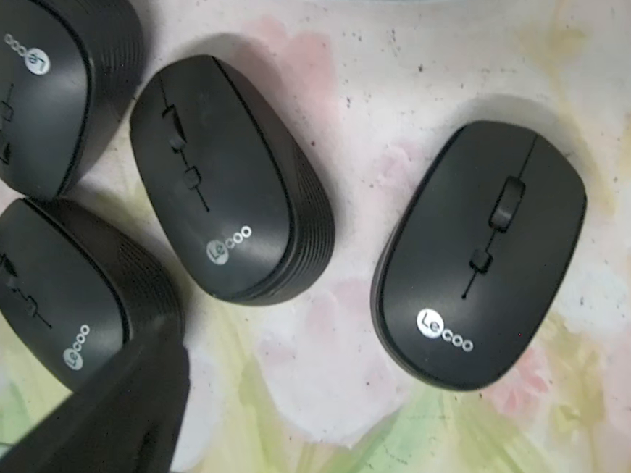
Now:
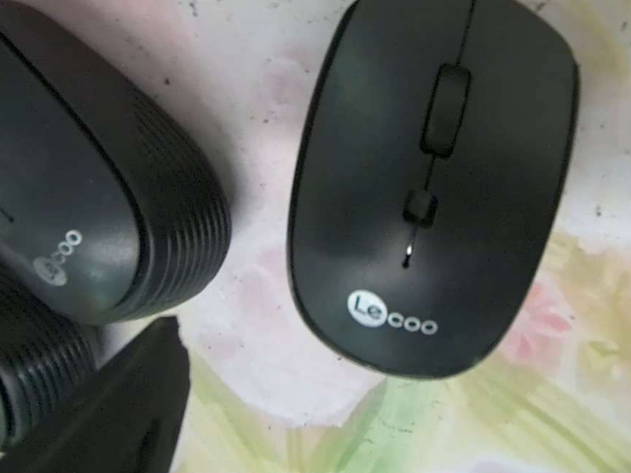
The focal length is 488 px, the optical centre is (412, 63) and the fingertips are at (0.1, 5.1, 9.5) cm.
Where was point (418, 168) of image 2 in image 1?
[484, 236]
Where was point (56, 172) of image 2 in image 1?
[248, 185]
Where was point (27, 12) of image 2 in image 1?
[243, 78]
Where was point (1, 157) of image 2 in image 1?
[215, 167]
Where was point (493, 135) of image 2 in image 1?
[531, 227]
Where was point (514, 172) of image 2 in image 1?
[540, 253]
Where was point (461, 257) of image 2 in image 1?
[500, 300]
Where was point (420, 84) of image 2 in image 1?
[494, 184]
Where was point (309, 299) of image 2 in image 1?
[389, 309]
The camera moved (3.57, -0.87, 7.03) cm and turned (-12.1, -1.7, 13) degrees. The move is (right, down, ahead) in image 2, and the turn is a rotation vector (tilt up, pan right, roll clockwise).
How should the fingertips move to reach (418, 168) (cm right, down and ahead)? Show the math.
Same point in image 1: (484, 236)
Lens distortion: small
With the camera's turn undone = (484, 236) rotated by (12.1, 1.7, -13) degrees = (519, 107)
Parallax in x = 519 − 418 = 101 px
Pixels from centre = 519 − 412 = 107 px
Depth = (focal length × move right − pixels from centre × move ahead) ÷ parallax = (488 × 3.57 − 107 × 7.03) ÷ 101 = (1742.16 − 752.21) ÷ 101 = 989.95 ÷ 101 = 9.8 cm
Right of the camera = (x − centre x) × depth ÷ focal length = (418 − 412) × 9.8 ÷ 488 = 0.1 cm
Down from the camera = (y − centre y) × depth ÷ focal length = (168 − 63) × 9.8 ÷ 488 = 2.1 cm
Offset = (right, down, depth) − fingertips = (0.1, 2.1, 9.8) − (0.1, 5.1, 9.5) = (0.0, -3.0, 0.3) cm
Between the fingers? no
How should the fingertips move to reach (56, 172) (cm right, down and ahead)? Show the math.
Same point in image 1: (248, 185)
Lens distortion: small
With the camera's turn undone = (248, 185) rotated by (12.1, 1.7, -13) degrees = (288, 110)
Parallax in x = 288 − 56 = 232 px
Pixels from centre = 288 − 412 = -124 px
Depth = (focal length × move right − pixels from centre × move ahead) ÷ parallax = (488 × 3.57 − (-124) × 7.03) ÷ 232 = (1742.16 − (-871.72)) ÷ 232 = 2613.88 ÷ 232 = 11.3 cm
Right of the camera ≈ -8.3 cm
Down from the camera ≈ 2.3 cm
Offset = (right, down, depth) − fingertips = (-8.3, 2.3, 11.3) − (0.1, 5.1, 9.5) = (-8.4, -2.8, 1.8) cm
Between the fingers? no
